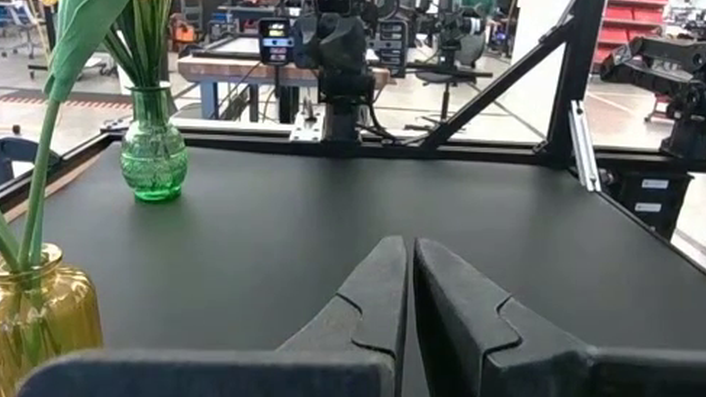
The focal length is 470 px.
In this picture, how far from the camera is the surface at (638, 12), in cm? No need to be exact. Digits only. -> 429
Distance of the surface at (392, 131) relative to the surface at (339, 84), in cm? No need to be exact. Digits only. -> 15
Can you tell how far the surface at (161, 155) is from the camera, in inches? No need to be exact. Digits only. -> 22
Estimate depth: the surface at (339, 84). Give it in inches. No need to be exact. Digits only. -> 28
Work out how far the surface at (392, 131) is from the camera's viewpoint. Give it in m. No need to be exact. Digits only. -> 0.82
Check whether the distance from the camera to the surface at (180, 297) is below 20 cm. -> no
